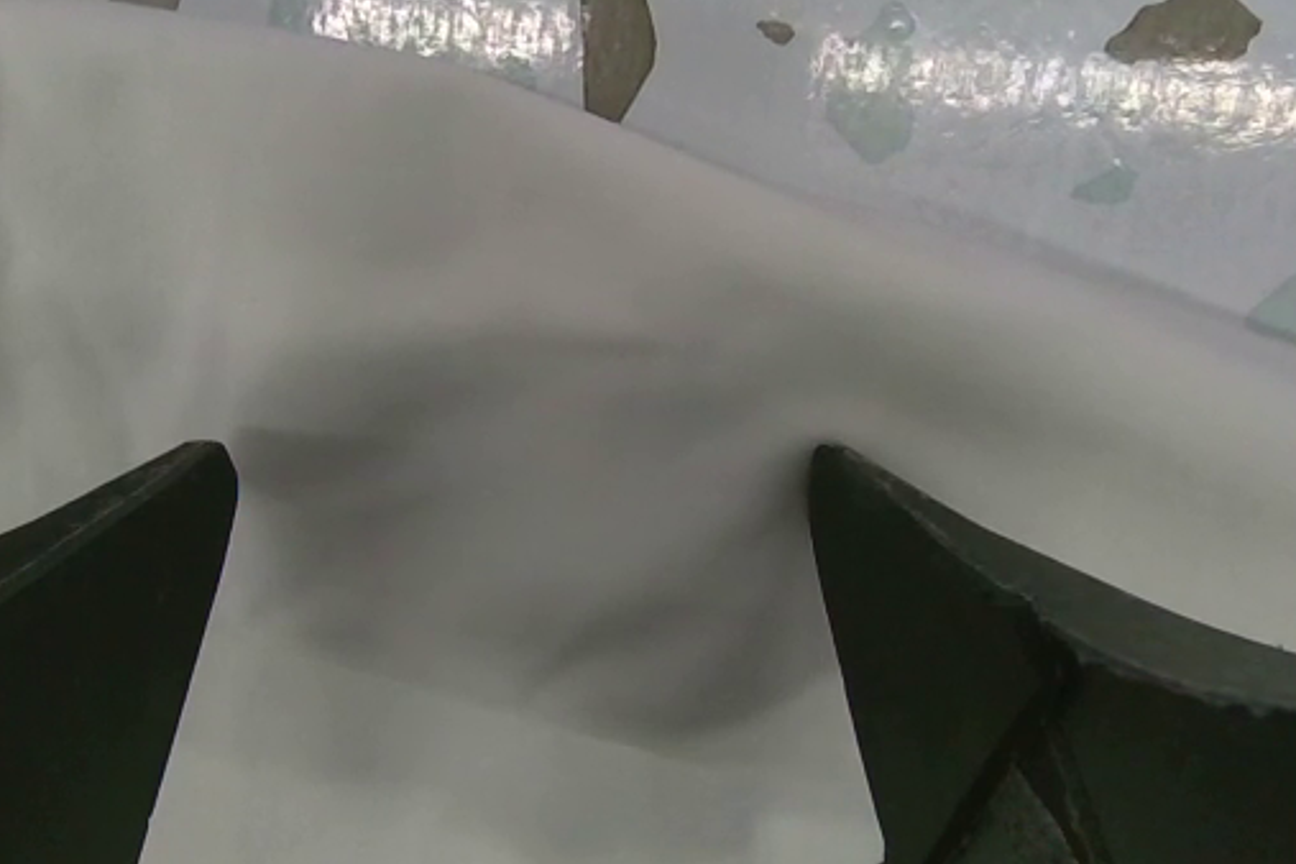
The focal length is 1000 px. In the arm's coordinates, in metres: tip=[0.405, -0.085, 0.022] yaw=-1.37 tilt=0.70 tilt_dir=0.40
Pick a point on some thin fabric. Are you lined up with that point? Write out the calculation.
Thin fabric: at (520, 361)
Going straight down, the gripper lands at: (524, 459)
Offset right in the image ≈ 0.000 m
Offset up in the image ≈ 0.015 m
Image right, in the arm's axes = (cos(yaw), sin(yaw)) = (cos(-1.37), sin(-1.37)) = (0.199, -0.980)
Image up, in the arm's axes = (-sin(yaw), cos(yaw)) = (0.980, 0.199)
Move = offset right × image right + offset up × image up = 0.000 × (0.199, -0.980) + 0.015 × (0.980, 0.199) = (0.015, 0.003) m
Target = tip + move = (0.405, -0.085) + (0.015, 0.003) = (0.420, -0.082) m
Length of the move = √(0.015² + 0.003²) = 0.015 m
Lined up (within 0.02 m)? 0.015 < 0.02, so yes
